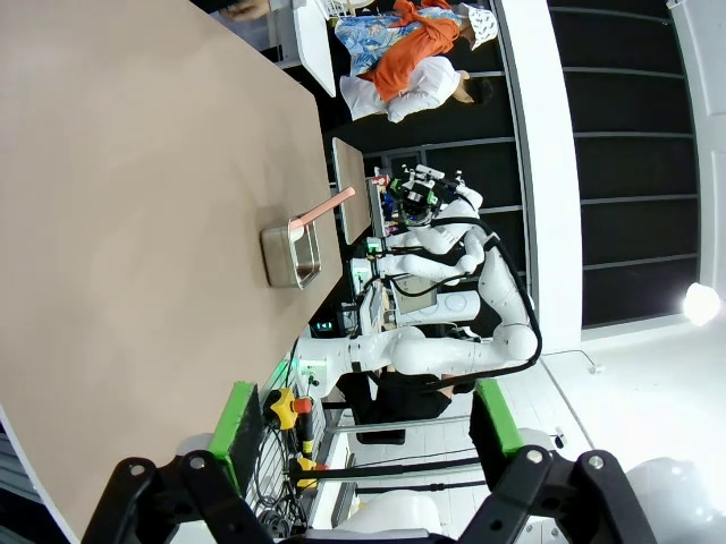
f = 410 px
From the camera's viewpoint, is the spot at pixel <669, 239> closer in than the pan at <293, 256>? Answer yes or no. No
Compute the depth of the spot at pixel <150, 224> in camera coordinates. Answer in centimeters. 38.2 centimeters
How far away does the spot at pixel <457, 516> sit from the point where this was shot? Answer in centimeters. 279.2 centimeters
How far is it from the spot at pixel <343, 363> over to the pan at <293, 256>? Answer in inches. 23.9 inches
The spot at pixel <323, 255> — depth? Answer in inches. 44.7 inches
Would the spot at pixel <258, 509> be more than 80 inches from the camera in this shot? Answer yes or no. No
